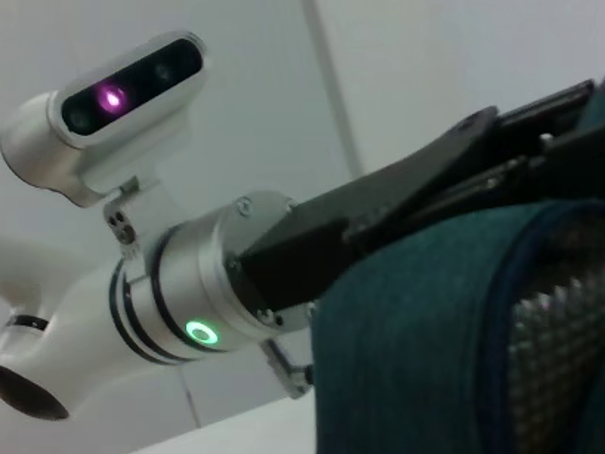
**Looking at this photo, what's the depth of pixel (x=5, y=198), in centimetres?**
112.2 cm

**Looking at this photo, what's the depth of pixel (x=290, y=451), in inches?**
24.2 in

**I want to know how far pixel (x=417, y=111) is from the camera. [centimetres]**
103.9 cm

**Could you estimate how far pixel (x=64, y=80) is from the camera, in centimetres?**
112.9 cm

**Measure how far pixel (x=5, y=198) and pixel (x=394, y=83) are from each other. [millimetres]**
504 mm

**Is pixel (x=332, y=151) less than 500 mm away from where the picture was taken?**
no

